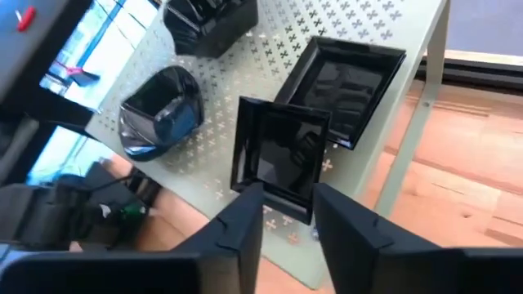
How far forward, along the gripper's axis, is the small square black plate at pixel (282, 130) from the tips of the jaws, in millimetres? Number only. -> 51
